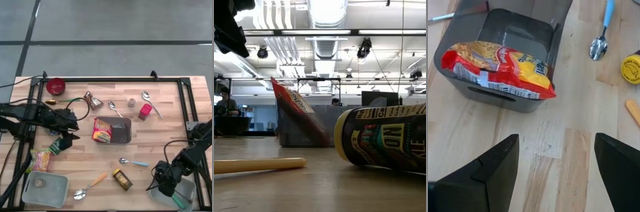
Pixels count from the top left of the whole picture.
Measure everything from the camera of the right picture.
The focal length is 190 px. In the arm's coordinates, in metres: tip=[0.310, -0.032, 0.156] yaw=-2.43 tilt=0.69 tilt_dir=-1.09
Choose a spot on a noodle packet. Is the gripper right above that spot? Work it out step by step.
Noodle packet: pixel (500, 69)
Where the gripper would land: (525, 159)
Gap right in the image ≈ -0.039 m
Gap up in the image ≈ 0.077 m
Image right, in the arm's axes = (cos(yaw), sin(yaw)) = (cos(-2.43), sin(-2.43)) = (-0.757, -0.653)
Image up, in the arm's axes = (-sin(yaw), cos(yaw)) = (0.653, -0.757)
Move = gap right × image right + gap up × image up = -0.039 × (-0.757, -0.653) + 0.077 × (0.653, -0.757) = (0.080, -0.033) m
Goal = tip + move = (0.310, -0.032) + (0.080, -0.033) = (0.390, -0.065) m
Length of the move = √(0.080² + (-0.033)²) = 0.087 m
Lined up (within 0.02 m)? 0.087 ≥ 0.02, so no
